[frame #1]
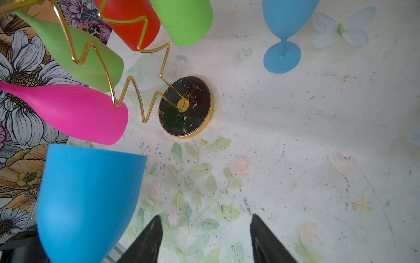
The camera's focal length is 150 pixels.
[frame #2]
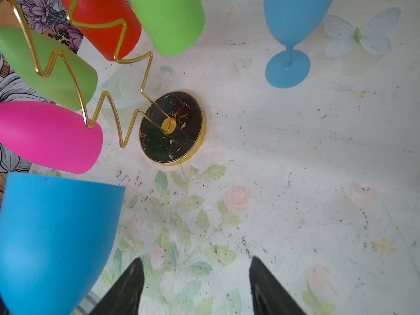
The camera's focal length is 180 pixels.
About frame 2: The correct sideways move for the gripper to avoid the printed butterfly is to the left.
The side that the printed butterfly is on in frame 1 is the right.
